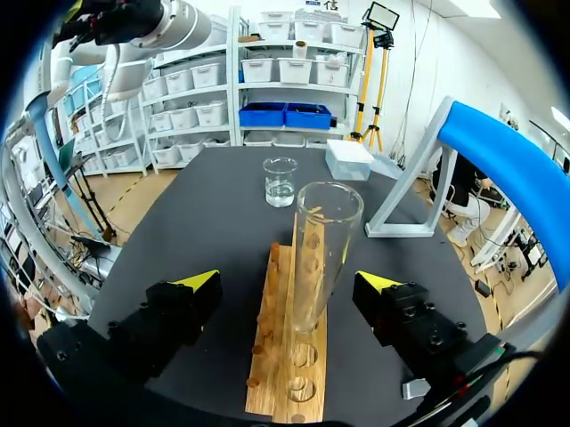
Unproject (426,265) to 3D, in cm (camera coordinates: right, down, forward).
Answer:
(24.8, 10.5, 26.1)

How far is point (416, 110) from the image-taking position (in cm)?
183.7

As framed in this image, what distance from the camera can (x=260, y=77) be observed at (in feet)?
4.564

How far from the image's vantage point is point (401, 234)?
0.313 metres

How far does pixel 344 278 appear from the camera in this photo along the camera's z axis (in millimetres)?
255

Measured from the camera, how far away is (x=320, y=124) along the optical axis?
1564 millimetres

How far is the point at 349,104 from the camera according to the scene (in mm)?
1840

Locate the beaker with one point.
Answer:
[280, 181]

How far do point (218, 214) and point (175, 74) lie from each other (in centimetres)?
193.2

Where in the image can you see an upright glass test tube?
[322, 253]

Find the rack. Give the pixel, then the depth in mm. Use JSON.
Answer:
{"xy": [289, 357], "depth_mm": 157}

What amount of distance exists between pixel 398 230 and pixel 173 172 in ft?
7.983

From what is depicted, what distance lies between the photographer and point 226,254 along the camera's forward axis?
0.282 metres

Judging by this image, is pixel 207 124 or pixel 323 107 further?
pixel 323 107

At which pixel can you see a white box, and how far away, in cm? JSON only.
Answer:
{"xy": [349, 159], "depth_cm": 43.4}

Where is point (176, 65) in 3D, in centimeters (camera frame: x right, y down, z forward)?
(-140.2, -178.4, 152.0)

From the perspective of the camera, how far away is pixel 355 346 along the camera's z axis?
17.3 cm

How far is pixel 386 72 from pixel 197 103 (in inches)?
90.77

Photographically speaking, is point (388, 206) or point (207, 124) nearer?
point (388, 206)

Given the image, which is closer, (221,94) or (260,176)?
(260,176)

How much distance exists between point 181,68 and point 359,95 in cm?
210.2
